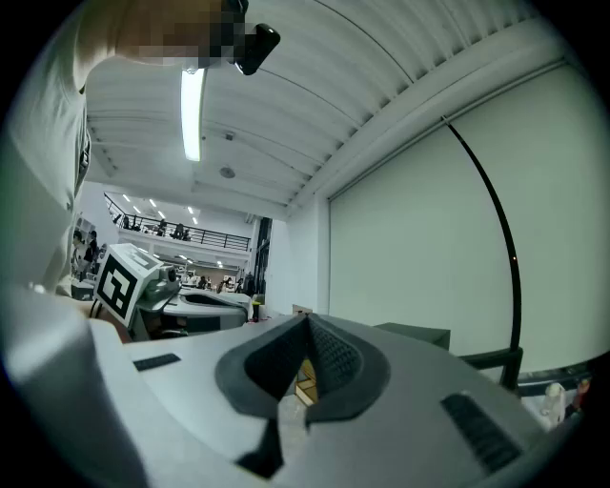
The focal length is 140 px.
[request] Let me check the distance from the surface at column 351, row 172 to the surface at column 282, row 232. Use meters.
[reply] 2.051
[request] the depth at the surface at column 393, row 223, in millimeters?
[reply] 1232
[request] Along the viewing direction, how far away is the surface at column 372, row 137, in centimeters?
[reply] 125.0
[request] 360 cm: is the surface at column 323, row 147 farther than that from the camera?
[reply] No.
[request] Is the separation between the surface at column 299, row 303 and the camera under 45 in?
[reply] No.
